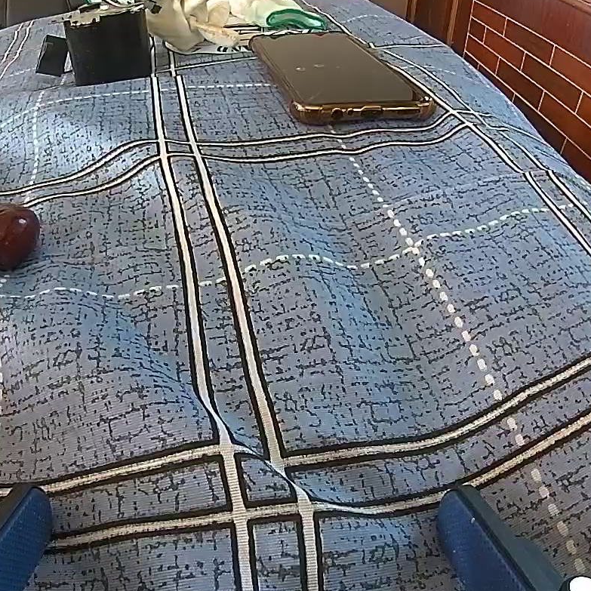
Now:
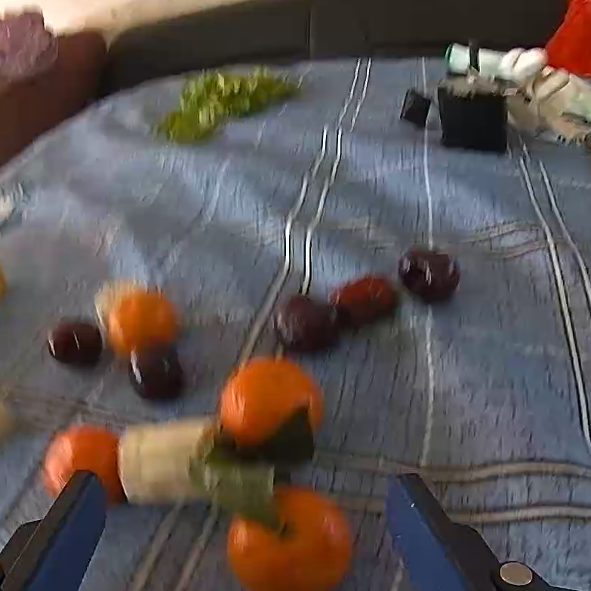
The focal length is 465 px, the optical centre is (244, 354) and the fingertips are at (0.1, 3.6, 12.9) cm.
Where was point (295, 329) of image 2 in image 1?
out of view
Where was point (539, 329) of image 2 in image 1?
[141, 264]
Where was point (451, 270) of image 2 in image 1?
[24, 222]
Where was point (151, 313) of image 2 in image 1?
out of view
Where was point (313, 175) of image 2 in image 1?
out of view
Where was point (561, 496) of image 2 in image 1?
[163, 502]
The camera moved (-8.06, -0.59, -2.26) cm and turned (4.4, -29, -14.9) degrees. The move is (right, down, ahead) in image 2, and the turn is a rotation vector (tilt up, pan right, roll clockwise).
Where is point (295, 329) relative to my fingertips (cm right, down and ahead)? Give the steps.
Match in image 1: out of view, so can't triangulate
Depth ≈ 19.7 cm
Right of the camera = (x - centre x) × depth / focal length = (295 - 244) × 19.7 / 465 = 2.2 cm
Down from the camera = (y - centre y) × depth / focal length = (329 - 354) × 19.7 / 465 = -1.1 cm
From the fingertips = (right, down, depth) - fingertips = (2.2, -1.1, 19.7) - (0.1, 3.6, 12.9) = (2.1, -4.7, 6.8) cm
Would the fingertips close on that exact spot? no
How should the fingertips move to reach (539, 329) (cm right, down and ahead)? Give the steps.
Match in image 1: (141, 264)
Lens distortion: too large to triangulate
Depth ≈ 17.8 cm
Right of the camera ≈ 13.2 cm
Down from the camera ≈ -1.1 cm
From the fingertips = (right, down, depth) - fingertips = (13.2, -1.1, 17.8) - (0.1, 3.6, 12.9) = (13.1, -4.7, 4.9) cm
Would the fingertips close on that exact spot? no
